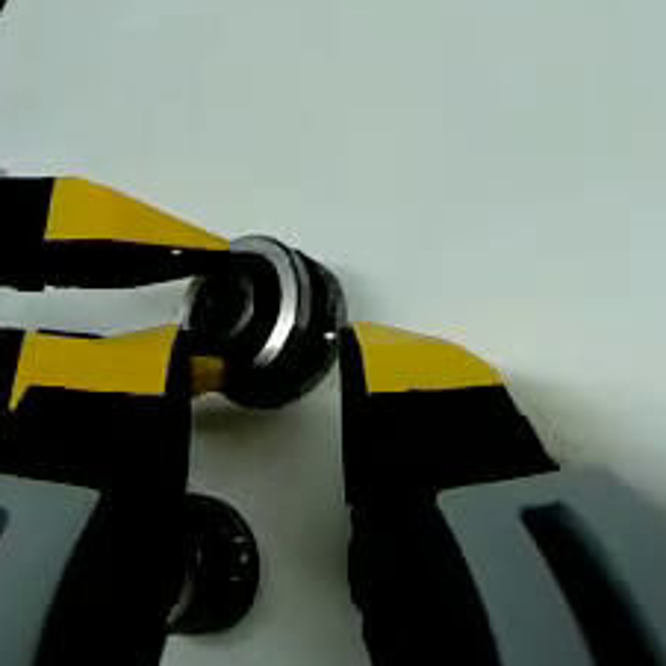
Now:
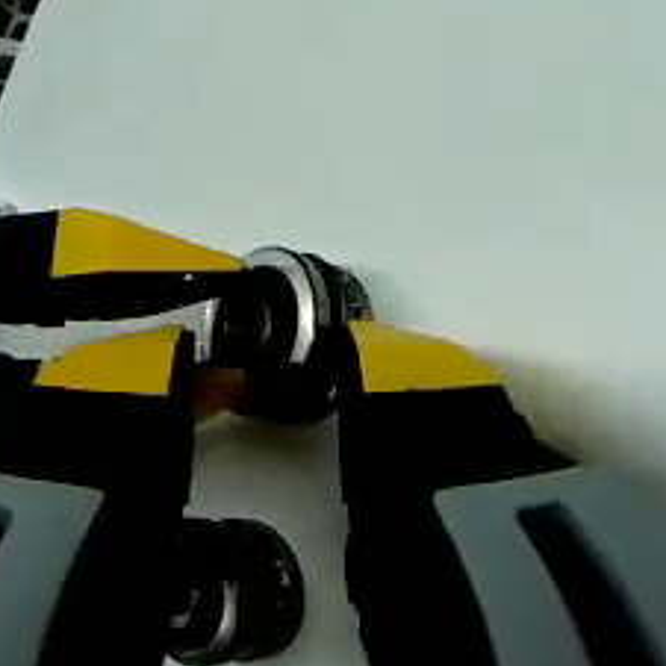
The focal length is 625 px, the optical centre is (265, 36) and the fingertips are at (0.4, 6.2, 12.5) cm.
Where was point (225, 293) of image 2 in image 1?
[207, 272]
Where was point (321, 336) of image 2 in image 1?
[301, 325]
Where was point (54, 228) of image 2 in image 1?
[50, 194]
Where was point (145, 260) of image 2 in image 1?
[137, 233]
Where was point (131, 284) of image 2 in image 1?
[117, 254]
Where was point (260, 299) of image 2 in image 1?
[244, 283]
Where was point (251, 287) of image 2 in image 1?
[235, 269]
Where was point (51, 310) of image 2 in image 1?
[33, 275]
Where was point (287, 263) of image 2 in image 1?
[274, 253]
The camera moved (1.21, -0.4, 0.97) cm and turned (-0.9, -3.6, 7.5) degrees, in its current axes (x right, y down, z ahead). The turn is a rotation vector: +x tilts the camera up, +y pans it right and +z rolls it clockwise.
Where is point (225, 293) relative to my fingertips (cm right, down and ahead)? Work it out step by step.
In image 1: (207, 272)
Lens distortion: significant, but it mostly cancels in the depth
Without the rotation = (207, 272) rotated by (0.9, 3.6, -7.5) degrees = (277, 263)
Disparity in x = 277 − 225 = 52 px
Pixels from centre = 277 − 265 = 12 px
Depth = (focal length × move right − pixels from centre × move ahead) ÷ disparity = (625 × 1.21 − 12 × 0.97) ÷ 52 = (756.25 − 11.64) ÷ 52 = 744.61 ÷ 52 = 14.3 cm
Right of the camera ≈ -1.0 cm
Down from the camera ≈ 6.3 cm
From the fingertips = (right, down, depth) − fingertips = (-1.0, 6.3, 14.3) − (0.4, 6.2, 12.5) = (-1.4, 0.1, 1.8) cm
Is that point where the fingertips would close? no
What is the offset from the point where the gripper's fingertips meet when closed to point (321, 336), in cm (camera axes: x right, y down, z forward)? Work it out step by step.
In image 1: (301, 325)
Lens distortion: significant, but it mostly cancels in the depth
Without the rotation = (301, 325) rotated by (0.9, 3.6, -7.5) degrees = (377, 306)
Disparity in x = 377 − 321 = 56 px
Pixels from centre = 377 − 265 = 112 px
Depth = (focal length × move right − pixels from centre × move ahead) ÷ disparity = (625 × 1.21 − 112 × 0.97) ÷ 56 = (756.25 − 108.64) ÷ 56 = 647.61 ÷ 56 = 11.6 cm
Right of the camera ≈ 1.1 cm
Down from the camera ≈ 6.1 cm
From the fingertips = (right, down, depth) − fingertips = (1.1, 6.1, 11.6) − (0.4, 6.2, 12.5) = (0.7, -0.1, -0.9) cm
Is that point where the fingertips would close? yes
